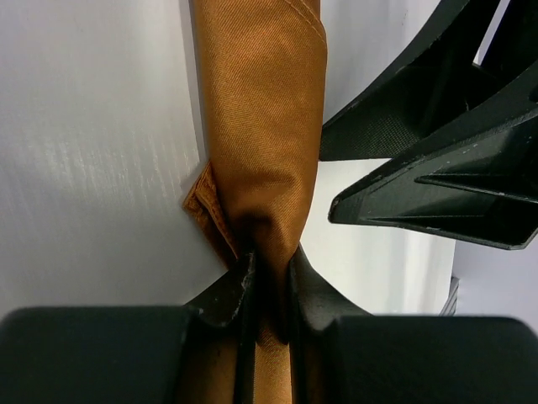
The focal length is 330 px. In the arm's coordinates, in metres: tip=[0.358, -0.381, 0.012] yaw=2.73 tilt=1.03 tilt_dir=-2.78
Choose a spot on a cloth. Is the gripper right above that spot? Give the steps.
Cloth: pixel (262, 48)
Spot straight below the gripper: (256, 240)
Gap right in the picture ≈ -0.011 m
Gap up in the picture ≈ 0.079 m
Picture right, in the arm's axes = (cos(yaw), sin(yaw)) = (cos(2.73), sin(2.73)) = (-0.916, 0.400)
Picture up, in the arm's axes = (-sin(yaw), cos(yaw)) = (-0.400, -0.916)
Move = gap right · picture right + gap up · picture up = -0.011 · (-0.916, 0.400) + 0.079 · (-0.400, -0.916) = (-0.022, -0.077) m
New position = tip + move = (0.358, -0.381) + (-0.022, -0.077) = (0.336, -0.458) m
Distance to move = √((-0.022)² + (-0.077)²) = 0.080 m
Lined up (within 0.02 m)? 0.080 ≥ 0.02, so no
